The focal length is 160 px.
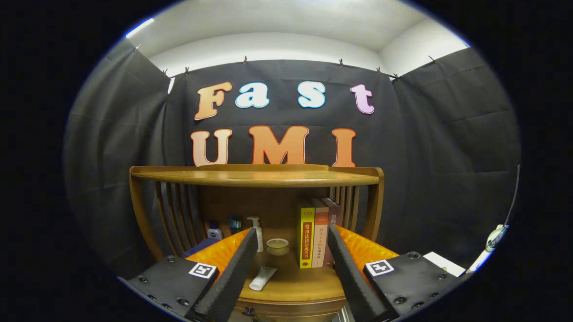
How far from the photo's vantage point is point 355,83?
3.871 ft

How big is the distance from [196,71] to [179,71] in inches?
11.54

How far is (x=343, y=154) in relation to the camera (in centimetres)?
111.8

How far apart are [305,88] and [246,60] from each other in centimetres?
65.9

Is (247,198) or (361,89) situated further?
(361,89)

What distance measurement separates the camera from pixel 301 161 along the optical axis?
108.3 centimetres

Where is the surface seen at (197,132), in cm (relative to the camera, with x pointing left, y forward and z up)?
(69.1, 107.8, 25.6)

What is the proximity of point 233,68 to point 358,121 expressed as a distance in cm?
118.8

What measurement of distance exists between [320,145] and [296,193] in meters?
0.617

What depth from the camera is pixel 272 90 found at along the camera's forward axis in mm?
1120

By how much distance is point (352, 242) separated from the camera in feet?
0.336

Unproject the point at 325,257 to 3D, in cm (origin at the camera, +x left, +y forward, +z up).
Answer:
(-12.4, 41.9, -36.2)

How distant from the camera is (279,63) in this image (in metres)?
1.142

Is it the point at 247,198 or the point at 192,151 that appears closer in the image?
the point at 247,198

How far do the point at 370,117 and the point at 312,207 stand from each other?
1114mm

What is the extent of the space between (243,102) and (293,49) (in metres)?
0.884

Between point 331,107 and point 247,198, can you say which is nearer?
point 247,198

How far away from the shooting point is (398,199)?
1.033 meters

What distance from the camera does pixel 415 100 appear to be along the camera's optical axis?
3.463ft

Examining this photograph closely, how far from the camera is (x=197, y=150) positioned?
107.2 centimetres

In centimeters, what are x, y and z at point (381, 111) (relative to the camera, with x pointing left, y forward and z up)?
(-82.5, 116.2, 50.8)
